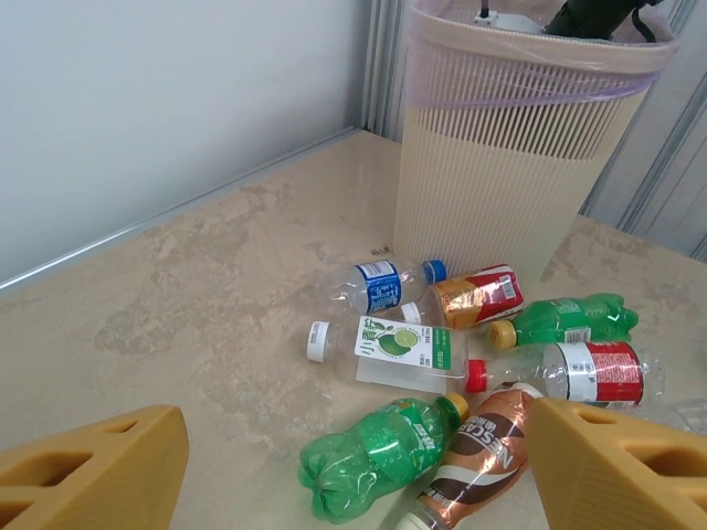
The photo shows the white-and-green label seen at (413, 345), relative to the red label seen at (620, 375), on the left.
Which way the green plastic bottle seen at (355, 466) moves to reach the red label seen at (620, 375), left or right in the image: right.
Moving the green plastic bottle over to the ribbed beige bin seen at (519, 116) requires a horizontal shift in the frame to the right.
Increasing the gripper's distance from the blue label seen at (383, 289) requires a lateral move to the left.
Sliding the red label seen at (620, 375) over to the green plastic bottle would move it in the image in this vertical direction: down.
